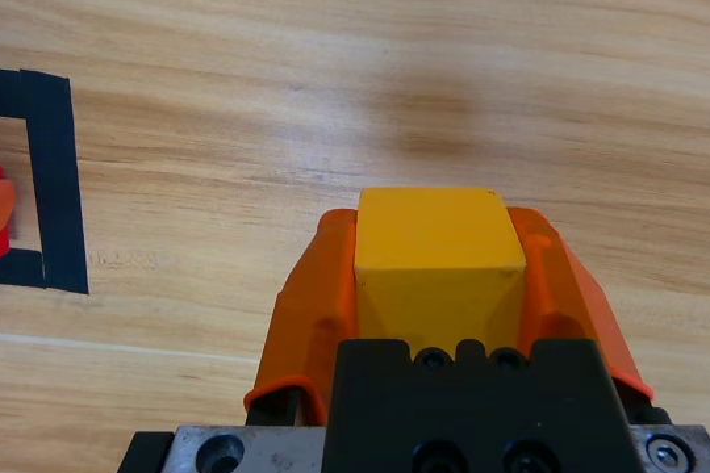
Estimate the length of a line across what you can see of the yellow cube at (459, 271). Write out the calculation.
True span ≈ 3.8 cm
Edge pixels: (355, 271), (523, 271)
Apparent span = 523 - 355 = 168 px
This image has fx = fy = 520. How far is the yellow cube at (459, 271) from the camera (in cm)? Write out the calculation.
Depth = focal length * true span / apparent span = 520 * 3.8 / 168 = 11.8 cm
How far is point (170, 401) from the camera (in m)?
0.266
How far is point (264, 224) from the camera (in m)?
0.233
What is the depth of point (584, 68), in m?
0.210
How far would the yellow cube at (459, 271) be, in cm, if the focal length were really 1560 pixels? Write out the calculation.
Depth = focal length * true span / apparent span = 1560 * 3.8 / 168 = 35.3 cm
